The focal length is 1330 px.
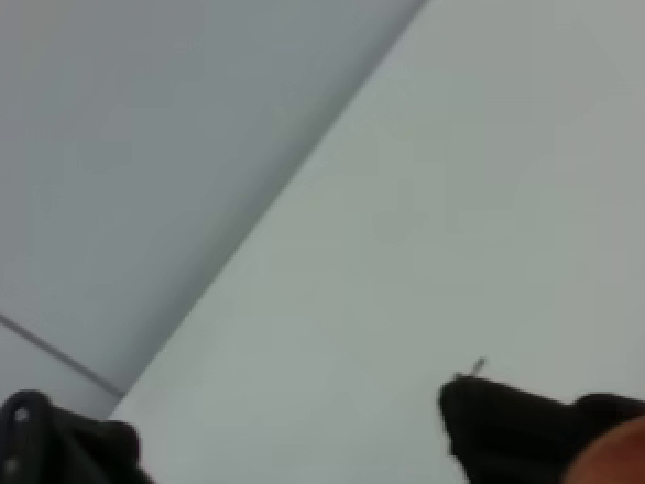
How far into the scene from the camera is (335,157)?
0.723 meters

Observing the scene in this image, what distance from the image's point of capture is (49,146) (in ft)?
2.245

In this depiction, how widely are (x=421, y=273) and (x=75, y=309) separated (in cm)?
21.2

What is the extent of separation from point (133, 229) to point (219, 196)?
0.170 ft

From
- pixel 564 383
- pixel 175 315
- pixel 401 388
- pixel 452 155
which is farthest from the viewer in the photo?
pixel 175 315

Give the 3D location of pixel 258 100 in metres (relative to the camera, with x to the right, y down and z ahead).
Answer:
(-0.035, -0.078, 0.729)

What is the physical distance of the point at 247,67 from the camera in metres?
0.720

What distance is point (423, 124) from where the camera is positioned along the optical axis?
26.73 inches

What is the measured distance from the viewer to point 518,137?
61.6cm

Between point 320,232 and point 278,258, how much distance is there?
3.0 cm

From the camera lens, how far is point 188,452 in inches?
26.12

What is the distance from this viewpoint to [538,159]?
0.595 m

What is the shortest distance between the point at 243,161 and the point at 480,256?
7.72 inches

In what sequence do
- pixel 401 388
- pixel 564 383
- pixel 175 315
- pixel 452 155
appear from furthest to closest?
pixel 175 315 → pixel 452 155 → pixel 401 388 → pixel 564 383

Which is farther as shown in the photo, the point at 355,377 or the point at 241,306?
the point at 241,306

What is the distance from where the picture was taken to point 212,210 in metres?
0.738

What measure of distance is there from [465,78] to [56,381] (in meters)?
0.274

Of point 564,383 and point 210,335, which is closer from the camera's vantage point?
point 564,383

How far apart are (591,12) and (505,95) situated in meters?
0.055

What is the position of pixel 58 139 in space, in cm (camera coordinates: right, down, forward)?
(-13.6, -5.3, 68.6)

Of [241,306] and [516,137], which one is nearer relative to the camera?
[516,137]

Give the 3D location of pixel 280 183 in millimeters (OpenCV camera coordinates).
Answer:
(-24, -33, 749)

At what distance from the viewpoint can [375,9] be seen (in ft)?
2.442
